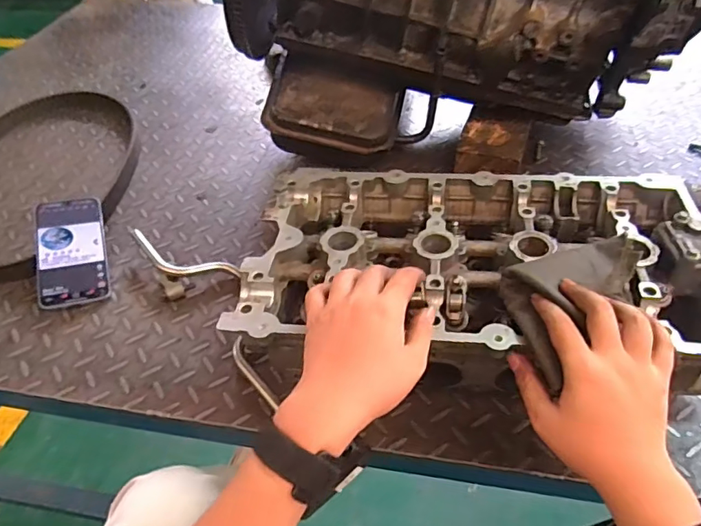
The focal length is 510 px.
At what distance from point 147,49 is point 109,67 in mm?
110

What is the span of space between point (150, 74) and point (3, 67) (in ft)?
0.858

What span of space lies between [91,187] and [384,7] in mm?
498

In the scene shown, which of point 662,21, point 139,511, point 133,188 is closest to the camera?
point 139,511

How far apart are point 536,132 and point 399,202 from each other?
367 millimetres

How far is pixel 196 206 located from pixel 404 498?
2.391 ft

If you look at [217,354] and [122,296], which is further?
[122,296]

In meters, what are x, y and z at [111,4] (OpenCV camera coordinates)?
(-0.586, -0.635, 1.290)

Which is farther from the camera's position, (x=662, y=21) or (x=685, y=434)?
(x=662, y=21)

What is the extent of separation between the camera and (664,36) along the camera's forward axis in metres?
0.583

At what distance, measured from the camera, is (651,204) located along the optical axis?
20.87 inches

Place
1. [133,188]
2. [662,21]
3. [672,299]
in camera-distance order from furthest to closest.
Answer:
[133,188] → [662,21] → [672,299]

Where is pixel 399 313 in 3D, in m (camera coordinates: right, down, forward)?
(0.037, 0.037, 0.377)

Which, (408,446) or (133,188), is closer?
(408,446)

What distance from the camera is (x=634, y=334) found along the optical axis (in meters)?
0.365

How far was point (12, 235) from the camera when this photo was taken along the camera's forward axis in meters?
0.719

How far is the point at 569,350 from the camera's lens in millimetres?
368

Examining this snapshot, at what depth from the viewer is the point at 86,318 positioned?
620 mm

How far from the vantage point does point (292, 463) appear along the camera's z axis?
0.330 m

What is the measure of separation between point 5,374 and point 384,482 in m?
0.758

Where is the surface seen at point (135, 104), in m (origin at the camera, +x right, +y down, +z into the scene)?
(-0.381, -0.281, 0.933)

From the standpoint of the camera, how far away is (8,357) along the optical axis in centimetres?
58.2

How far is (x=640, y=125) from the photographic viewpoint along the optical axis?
79.2cm
